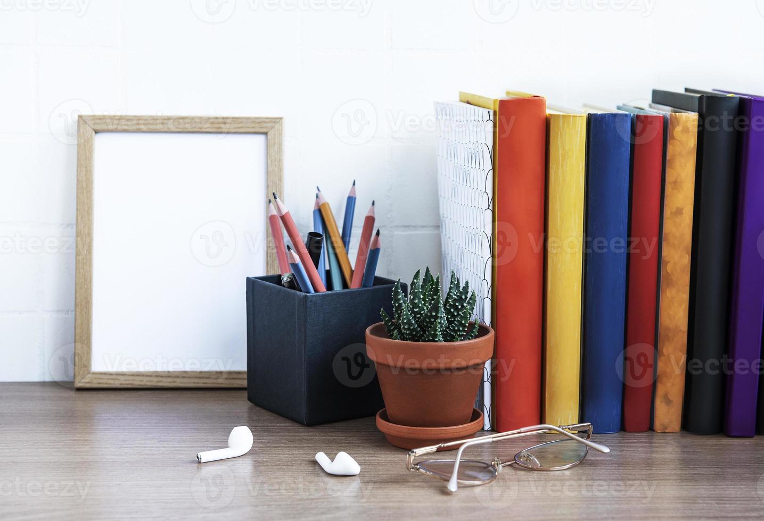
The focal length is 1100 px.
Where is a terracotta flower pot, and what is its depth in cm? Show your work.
Location: (428, 377)
Edge pixels: (377, 374), (482, 378)
Span in pixels = √((482 - 377)² + (378 - 374)²) = 105 px
Physical span ≈ 7.1 cm
Depth = focal length × physical span / span in pixels = 1100 × 7.1 / 105 = 74.4 cm
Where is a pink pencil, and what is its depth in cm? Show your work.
Location: (298, 245)
Edge pixels: (273, 192), (321, 292)
Span in pixels = √((321 - 273)² + (292 - 192)²) = 111 px
Physical span ≈ 8.3 cm
Depth = focal length × physical span / span in pixels = 1100 × 8.3 / 111 = 82.3 cm
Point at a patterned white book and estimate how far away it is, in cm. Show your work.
Location: (469, 209)
Edge pixels: (458, 101), (485, 429)
Span in pixels = √((485 - 458)² + (429 - 101)²) = 329 px
Physical span ≈ 24.3 cm
Depth = focal length × physical span / span in pixels = 1100 × 24.3 / 329 = 81.2 cm
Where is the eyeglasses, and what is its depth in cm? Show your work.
Location: (523, 459)
Edge pixels: (409, 469), (607, 447)
Span in pixels = √((607 - 409)² + (469 - 447)²) = 199 px
Physical span ≈ 13.5 cm
Depth = focal length × physical span / span in pixels = 1100 × 13.5 / 199 = 74.6 cm
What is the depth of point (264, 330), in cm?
84.3
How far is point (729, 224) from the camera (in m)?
0.79
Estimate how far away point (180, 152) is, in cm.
90.1
